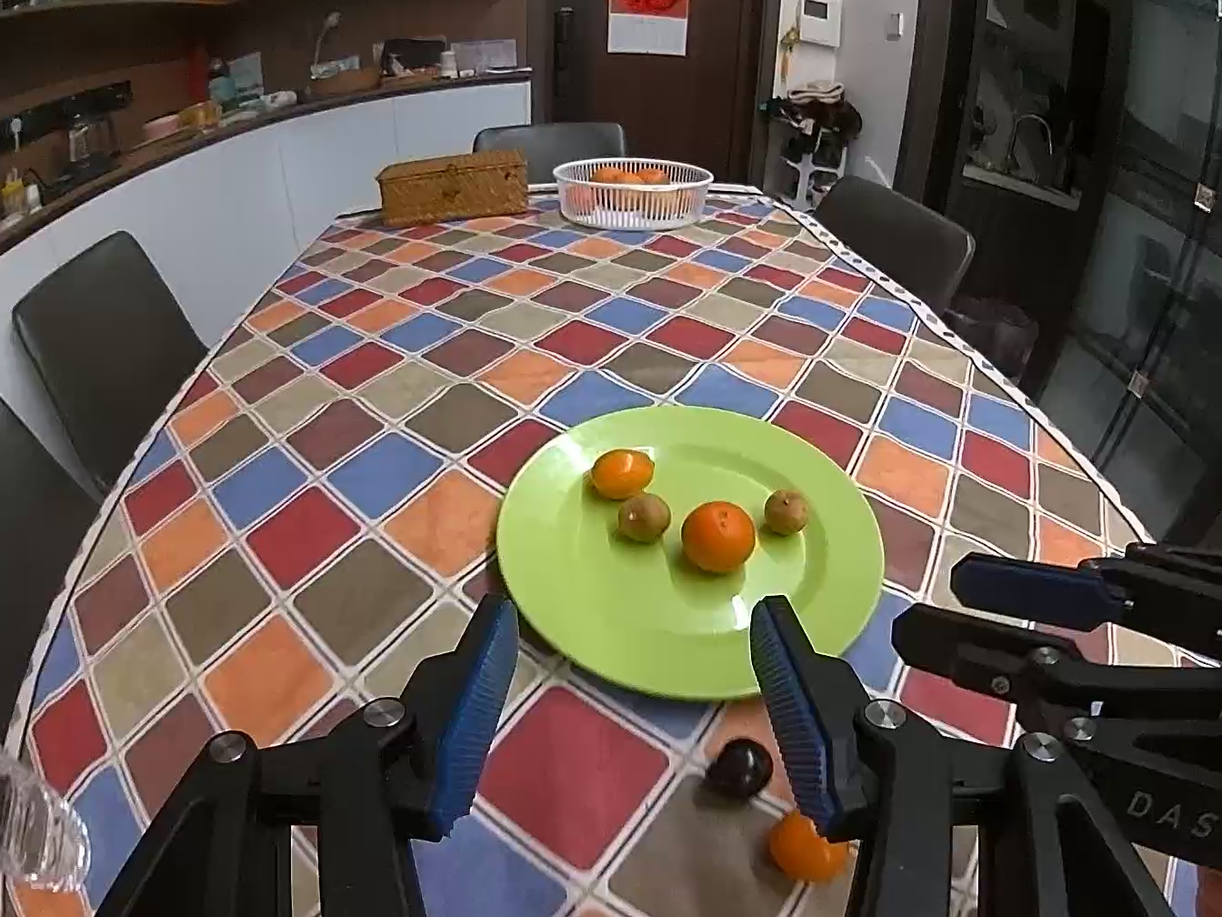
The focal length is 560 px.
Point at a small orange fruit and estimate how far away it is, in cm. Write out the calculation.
Pixel: (718, 535)
Endpoints: (693, 562), (744, 510)
Apparent size = sqrt((744 - 693)**2 + (562 - 510)**2) = 73 px
Actual size ~ 3.9 cm
Depth = focal length * actual size / apparent size = 560 * 3.9 / 73 = 29.9 cm
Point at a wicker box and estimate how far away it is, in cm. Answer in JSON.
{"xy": [455, 186], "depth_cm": 80.7}
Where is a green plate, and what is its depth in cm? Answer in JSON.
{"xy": [632, 612], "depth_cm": 27.9}
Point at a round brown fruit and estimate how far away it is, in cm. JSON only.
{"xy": [788, 509], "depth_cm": 31.1}
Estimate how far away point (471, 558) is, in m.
0.310
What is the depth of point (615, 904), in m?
0.173
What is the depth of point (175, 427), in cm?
40.0
